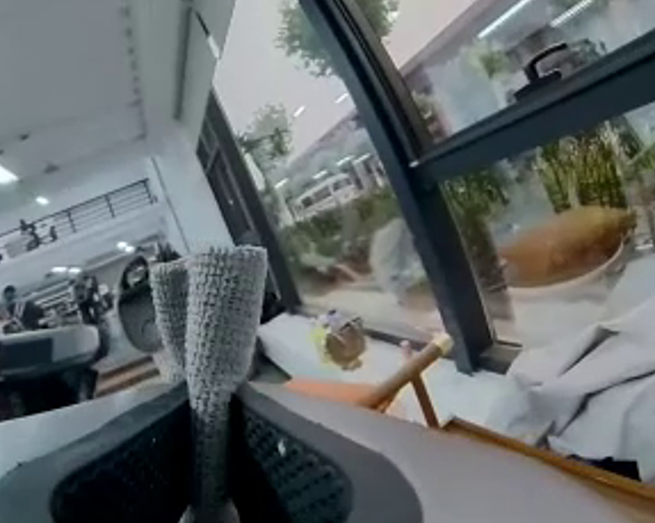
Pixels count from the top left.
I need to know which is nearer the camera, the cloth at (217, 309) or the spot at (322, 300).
the cloth at (217, 309)
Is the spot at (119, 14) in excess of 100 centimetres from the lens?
yep
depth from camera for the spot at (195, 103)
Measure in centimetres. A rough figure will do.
257 centimetres
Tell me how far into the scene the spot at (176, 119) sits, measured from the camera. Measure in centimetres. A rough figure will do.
329 centimetres
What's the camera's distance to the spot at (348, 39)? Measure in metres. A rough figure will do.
0.98 metres
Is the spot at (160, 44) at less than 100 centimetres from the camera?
nope
